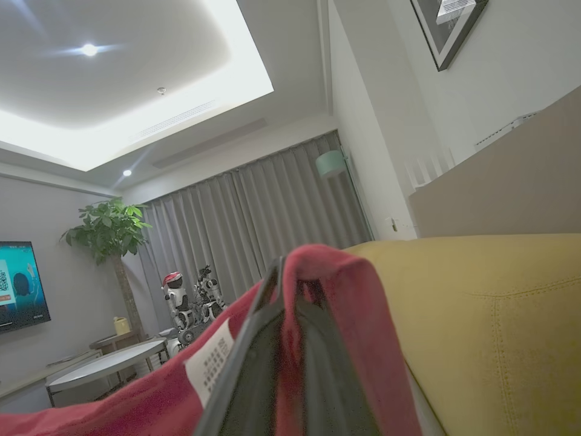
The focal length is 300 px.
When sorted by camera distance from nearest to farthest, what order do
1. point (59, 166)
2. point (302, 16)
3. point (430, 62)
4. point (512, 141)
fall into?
point (512, 141)
point (430, 62)
point (302, 16)
point (59, 166)

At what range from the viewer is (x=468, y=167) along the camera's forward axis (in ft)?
2.969

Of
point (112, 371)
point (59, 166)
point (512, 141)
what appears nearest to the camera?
point (512, 141)

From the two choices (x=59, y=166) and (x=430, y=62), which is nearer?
(x=430, y=62)

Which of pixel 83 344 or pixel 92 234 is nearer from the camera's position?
pixel 83 344

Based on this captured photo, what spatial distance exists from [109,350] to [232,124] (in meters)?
2.605

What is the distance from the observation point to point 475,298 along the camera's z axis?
394 millimetres

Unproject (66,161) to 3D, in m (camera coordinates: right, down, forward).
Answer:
(-2.287, -0.572, 3.033)

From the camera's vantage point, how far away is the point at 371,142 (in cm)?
205.3

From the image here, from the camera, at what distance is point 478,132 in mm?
1267

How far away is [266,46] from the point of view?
8.032ft

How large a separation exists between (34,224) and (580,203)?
363.2 cm

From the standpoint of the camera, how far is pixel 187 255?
12.838 ft

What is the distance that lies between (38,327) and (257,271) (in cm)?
219.4

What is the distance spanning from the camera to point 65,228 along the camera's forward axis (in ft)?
9.879

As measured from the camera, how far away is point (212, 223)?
3912mm

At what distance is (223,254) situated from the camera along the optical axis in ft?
12.598

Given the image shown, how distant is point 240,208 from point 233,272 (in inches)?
32.77

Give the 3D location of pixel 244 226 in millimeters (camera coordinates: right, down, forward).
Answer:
(-595, 108, 3840)

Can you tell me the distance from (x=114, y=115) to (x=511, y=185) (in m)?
3.297

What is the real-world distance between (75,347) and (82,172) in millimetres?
1933

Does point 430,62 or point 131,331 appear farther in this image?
point 131,331

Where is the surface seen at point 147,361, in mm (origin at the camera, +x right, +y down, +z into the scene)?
(-1419, 1417, 2823)
